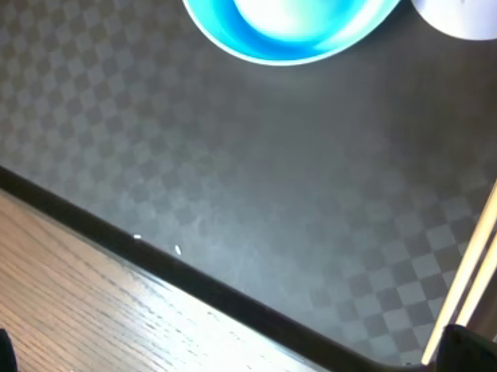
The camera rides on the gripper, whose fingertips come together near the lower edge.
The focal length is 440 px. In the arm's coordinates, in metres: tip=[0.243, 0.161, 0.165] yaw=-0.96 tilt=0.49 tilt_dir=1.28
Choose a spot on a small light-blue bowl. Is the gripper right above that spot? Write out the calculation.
Small light-blue bowl: pixel (221, 22)
Spot straight below the gripper: (309, 251)
Error right in the image ≈ -0.044 m
Error up in the image ≈ 0.126 m
Image right, in the arm's axes = (cos(yaw), sin(yaw)) = (cos(-0.96), sin(-0.96)) = (0.574, -0.819)
Image up, in the arm's axes = (-sin(yaw), cos(yaw)) = (0.819, 0.574)
Move = error right * image right + error up * image up = -0.044 * (0.574, -0.819) + 0.126 * (0.819, 0.574) = (0.078, 0.108) m
Target = tip + move = (0.243, 0.161) + (0.078, 0.108) = (0.321, 0.269) m
Distance to move = sqrt(0.078^2 + 0.108^2) = 0.133 m
Lined up (within 0.02 m)? 0.133 >= 0.02, so no
